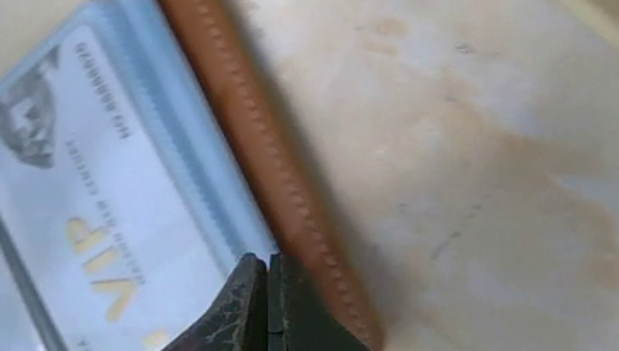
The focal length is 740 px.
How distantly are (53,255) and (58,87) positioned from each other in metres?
0.043

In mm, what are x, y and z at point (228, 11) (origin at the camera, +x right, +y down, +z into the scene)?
(-19, -38, 167)

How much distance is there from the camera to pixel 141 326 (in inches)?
6.95

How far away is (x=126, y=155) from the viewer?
0.171 metres

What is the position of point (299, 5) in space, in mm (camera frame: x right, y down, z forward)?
(-2, -37, 160)

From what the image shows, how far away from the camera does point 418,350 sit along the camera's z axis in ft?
0.526

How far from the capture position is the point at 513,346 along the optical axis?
0.498 ft

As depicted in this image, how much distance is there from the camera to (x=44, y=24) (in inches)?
7.45

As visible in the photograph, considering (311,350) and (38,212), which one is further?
(38,212)

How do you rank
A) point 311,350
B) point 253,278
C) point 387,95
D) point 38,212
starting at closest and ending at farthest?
point 311,350 → point 253,278 → point 387,95 → point 38,212

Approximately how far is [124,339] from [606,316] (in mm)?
110

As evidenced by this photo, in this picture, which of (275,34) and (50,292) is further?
(50,292)

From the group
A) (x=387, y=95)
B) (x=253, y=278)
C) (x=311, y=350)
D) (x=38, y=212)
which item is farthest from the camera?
(x=38, y=212)

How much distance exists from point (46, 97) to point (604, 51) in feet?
0.414

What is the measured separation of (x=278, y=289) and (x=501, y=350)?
57mm

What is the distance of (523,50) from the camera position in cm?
14.2

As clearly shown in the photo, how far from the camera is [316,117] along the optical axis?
162mm

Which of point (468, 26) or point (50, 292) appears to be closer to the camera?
point (468, 26)

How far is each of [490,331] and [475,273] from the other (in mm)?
12

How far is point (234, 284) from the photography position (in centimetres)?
12.6

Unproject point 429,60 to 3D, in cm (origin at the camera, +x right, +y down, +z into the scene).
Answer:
(2.4, -2.4, 15.0)

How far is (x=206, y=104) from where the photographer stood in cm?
16.1
